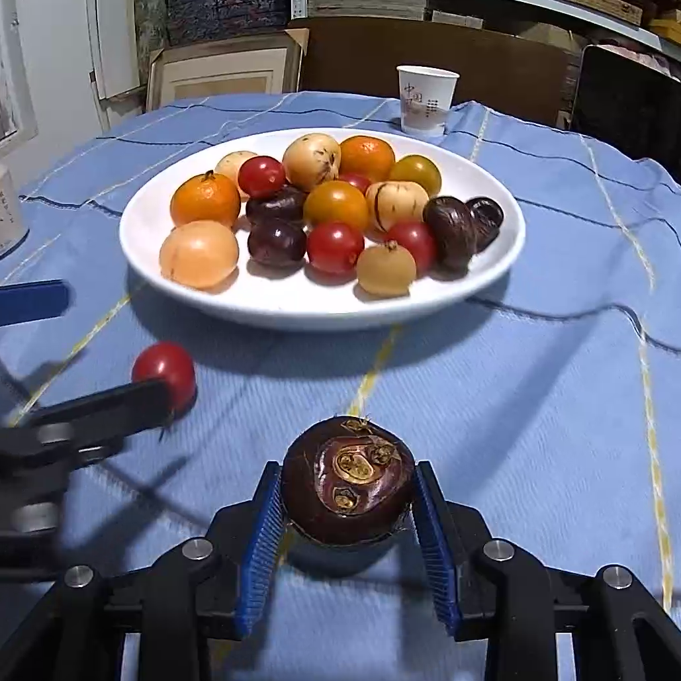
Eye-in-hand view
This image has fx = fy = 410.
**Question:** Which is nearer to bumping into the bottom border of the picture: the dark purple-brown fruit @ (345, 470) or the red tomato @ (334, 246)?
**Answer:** The dark purple-brown fruit.

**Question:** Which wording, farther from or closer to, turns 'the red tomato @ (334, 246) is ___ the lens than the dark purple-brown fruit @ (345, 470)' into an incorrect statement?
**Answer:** Closer to.

